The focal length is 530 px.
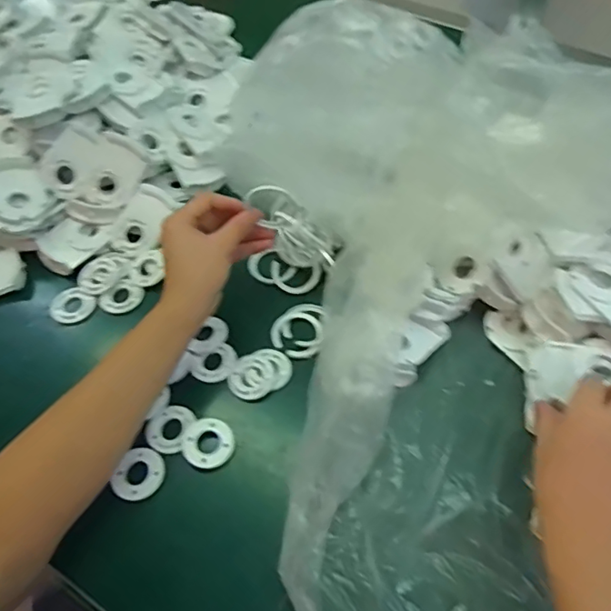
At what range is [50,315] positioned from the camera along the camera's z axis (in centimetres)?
56.8

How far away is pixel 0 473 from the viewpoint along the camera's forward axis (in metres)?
0.38

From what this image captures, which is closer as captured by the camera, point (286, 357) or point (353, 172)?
point (286, 357)

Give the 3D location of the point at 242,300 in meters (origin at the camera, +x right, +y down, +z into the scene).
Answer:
(-0.071, -0.006, 0.593)

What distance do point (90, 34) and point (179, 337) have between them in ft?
1.59

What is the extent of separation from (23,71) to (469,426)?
652 mm

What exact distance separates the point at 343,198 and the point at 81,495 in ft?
1.24

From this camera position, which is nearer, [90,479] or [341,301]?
[90,479]

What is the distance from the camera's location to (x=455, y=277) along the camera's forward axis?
0.53m

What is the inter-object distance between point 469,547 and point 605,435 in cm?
13.8

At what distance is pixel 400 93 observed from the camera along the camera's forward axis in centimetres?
61.7

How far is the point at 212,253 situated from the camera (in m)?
0.48

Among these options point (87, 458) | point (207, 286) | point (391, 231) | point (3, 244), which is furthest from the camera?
point (3, 244)

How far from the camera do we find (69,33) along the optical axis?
70.1 centimetres

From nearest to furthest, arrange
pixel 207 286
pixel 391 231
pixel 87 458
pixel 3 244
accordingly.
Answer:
pixel 87 458
pixel 207 286
pixel 391 231
pixel 3 244

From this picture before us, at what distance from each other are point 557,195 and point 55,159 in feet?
1.79

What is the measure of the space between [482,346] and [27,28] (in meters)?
0.71

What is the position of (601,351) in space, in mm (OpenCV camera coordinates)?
(259, 40, 465)

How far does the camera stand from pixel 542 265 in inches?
20.94

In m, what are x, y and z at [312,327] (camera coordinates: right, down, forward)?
(0.007, 0.023, 0.550)

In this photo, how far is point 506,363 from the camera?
0.52 metres

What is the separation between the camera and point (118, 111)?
2.099ft

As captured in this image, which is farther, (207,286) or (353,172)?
(353,172)
